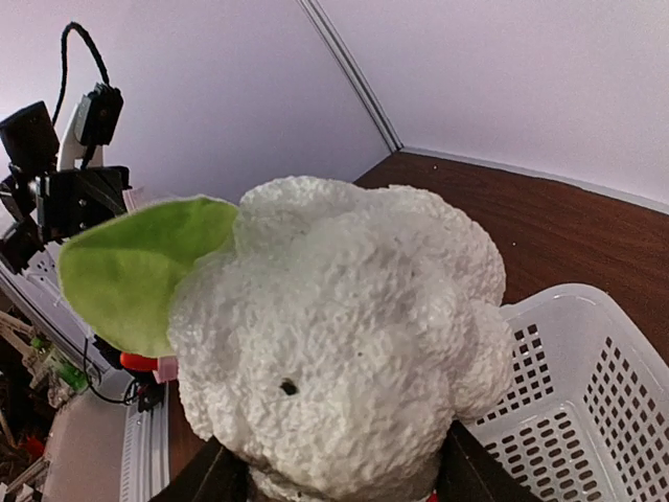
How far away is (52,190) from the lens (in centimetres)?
23.1

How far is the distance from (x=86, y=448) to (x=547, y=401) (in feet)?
2.78

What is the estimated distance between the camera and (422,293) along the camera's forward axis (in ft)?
0.24

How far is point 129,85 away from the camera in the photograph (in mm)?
621

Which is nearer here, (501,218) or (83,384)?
(501,218)

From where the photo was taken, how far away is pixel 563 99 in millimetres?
377

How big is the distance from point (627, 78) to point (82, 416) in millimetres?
1226

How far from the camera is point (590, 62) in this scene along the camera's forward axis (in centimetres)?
30.4

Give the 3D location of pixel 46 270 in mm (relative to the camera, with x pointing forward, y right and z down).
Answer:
(485, -526, 39)

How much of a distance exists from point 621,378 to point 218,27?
0.89 m

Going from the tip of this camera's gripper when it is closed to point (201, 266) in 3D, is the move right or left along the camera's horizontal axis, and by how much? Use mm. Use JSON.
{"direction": "left", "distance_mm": 35}

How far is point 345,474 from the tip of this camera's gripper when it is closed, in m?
0.04

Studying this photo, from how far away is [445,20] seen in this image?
0.46 m

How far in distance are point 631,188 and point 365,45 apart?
1.968 ft

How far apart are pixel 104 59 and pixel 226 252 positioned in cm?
81.0

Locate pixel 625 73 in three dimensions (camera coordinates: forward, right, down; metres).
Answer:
(0.270, 0.316, -0.193)

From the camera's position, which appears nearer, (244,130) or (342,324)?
(342,324)

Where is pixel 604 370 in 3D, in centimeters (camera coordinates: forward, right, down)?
(18.4, 17.9, 8.3)

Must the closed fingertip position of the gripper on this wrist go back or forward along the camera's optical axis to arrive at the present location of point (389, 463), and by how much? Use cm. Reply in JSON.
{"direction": "back", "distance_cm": 3.2}

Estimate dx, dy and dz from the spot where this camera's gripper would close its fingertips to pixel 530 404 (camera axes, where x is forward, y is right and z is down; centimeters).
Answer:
(14.6, 15.1, 7.0)

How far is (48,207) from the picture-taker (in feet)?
0.77

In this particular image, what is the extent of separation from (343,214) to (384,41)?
27.22 inches

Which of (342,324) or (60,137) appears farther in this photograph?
(60,137)

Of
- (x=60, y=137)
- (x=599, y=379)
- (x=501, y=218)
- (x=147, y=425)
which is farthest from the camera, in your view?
(x=60, y=137)

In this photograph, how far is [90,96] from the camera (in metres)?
0.23

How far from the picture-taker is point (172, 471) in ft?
1.32

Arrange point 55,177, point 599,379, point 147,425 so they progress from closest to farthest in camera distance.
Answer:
point 599,379
point 55,177
point 147,425
